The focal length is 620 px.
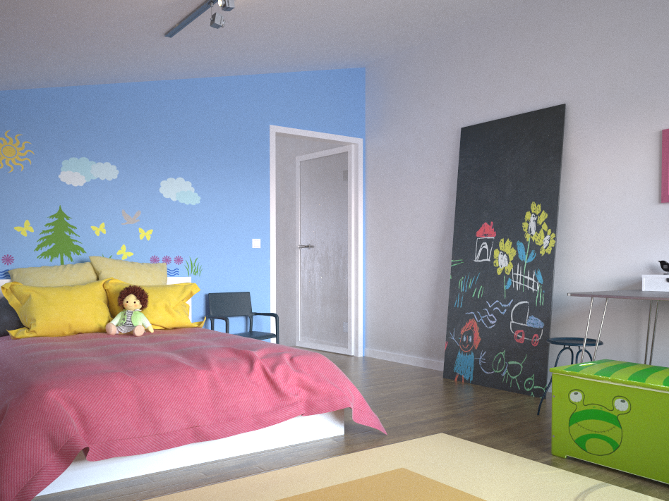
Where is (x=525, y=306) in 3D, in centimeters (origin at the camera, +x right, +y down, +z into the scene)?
(134, 40, 437)

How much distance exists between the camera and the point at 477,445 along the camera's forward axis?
3068 millimetres

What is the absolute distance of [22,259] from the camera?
4369mm

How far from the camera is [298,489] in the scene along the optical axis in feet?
8.14

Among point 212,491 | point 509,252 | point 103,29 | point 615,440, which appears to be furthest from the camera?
point 509,252

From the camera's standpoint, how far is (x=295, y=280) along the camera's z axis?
283 inches

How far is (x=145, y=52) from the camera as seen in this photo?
4.03 meters

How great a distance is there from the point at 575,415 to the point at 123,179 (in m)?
3.58

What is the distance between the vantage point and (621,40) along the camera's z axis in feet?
13.2

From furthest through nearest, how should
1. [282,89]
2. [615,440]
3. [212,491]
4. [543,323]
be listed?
[282,89] → [543,323] → [615,440] → [212,491]

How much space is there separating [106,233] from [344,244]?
2.35 meters

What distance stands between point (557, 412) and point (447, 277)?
2.38 m

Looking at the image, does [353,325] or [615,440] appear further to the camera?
[353,325]

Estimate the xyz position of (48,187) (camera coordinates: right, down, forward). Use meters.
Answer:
(-2.03, -0.44, 4.48)

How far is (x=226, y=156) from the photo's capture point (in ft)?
17.3

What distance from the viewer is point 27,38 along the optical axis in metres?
3.30

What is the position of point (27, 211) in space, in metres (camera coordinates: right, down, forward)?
(-2.14, -0.27, 4.39)

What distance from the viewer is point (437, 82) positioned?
536 cm

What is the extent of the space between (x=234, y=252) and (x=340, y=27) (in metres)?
2.03

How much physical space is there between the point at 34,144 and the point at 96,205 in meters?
0.57

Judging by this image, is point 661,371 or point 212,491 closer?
point 212,491

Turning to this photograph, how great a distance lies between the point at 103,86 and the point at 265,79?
55.1 inches

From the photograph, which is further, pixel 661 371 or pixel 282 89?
pixel 282 89
